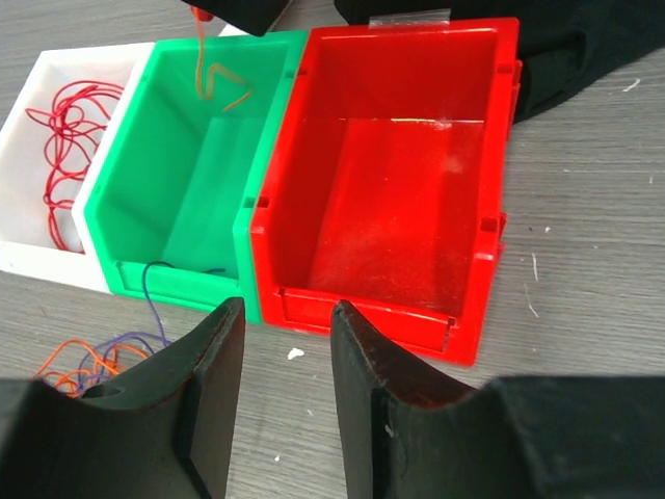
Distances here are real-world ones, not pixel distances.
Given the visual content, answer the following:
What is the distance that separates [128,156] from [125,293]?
3.68 inches

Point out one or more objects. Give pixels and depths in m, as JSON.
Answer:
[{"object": "white bin", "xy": [35, 260], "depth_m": 0.319}, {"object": "green bin", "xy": [202, 187], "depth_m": 0.355}, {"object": "red bin", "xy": [389, 199], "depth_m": 0.311}]

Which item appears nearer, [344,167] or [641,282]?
[641,282]

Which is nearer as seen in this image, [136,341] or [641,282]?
[641,282]

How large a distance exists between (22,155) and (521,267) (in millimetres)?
375

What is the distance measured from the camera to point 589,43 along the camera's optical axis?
0.922 feet

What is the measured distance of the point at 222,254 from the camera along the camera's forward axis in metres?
0.33

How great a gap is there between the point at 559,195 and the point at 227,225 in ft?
0.73

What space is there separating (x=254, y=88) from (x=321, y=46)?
0.245ft

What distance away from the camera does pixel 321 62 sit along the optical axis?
0.922 feet

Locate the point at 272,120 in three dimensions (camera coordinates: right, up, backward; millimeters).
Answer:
(-36, 76, -263)

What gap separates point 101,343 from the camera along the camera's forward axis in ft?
1.07

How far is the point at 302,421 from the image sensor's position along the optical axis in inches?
10.66

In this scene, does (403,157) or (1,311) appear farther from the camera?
(1,311)

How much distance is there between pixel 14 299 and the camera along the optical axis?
14.35 inches

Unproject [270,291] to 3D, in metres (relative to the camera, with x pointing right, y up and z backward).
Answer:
(-0.035, -0.024, -0.253)

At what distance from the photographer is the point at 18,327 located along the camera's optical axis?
1.157ft

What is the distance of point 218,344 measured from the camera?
0.324 ft
